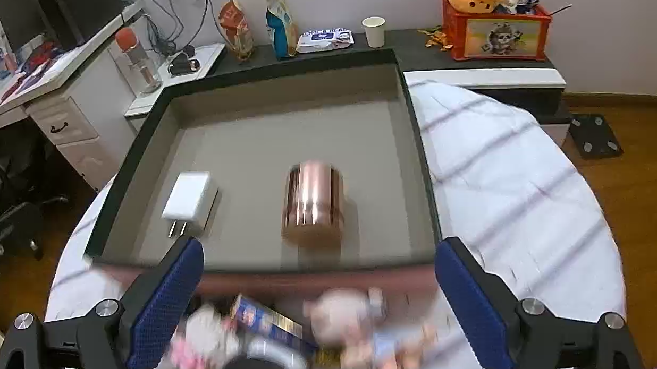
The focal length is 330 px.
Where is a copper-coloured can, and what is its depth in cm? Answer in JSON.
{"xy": [314, 204], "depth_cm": 22.5}
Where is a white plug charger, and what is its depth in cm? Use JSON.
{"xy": [188, 197], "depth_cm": 27.9}
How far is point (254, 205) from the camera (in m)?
0.290
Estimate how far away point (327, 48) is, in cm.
104.9
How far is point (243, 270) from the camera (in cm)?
19.3
